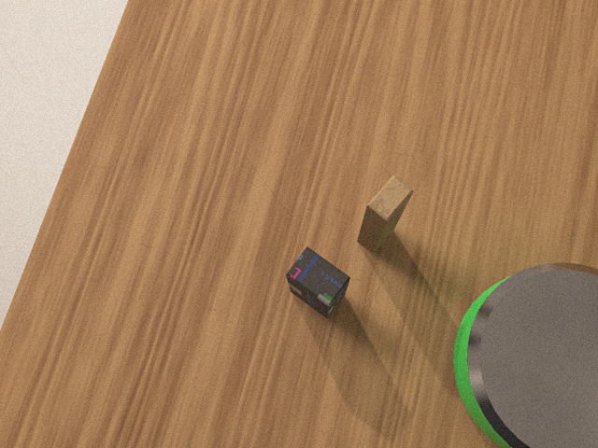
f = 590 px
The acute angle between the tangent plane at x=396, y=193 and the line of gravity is 90 degrees.
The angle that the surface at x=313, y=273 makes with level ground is 0 degrees.
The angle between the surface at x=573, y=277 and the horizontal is 0 degrees.
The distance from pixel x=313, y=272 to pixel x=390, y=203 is 41 mm.
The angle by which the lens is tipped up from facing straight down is 15 degrees.
